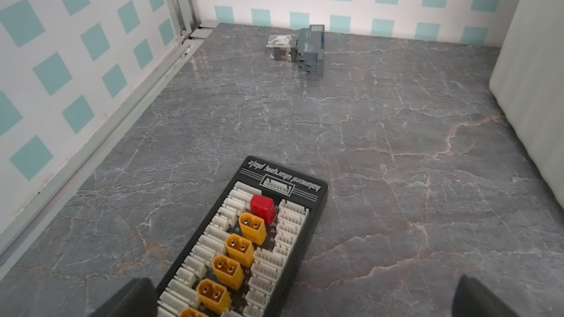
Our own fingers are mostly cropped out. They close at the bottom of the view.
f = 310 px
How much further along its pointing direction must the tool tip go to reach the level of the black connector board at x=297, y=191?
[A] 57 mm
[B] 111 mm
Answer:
[B] 111 mm
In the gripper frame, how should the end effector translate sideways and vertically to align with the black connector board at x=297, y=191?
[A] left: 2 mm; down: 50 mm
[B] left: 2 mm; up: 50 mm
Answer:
[A] left: 2 mm; down: 50 mm
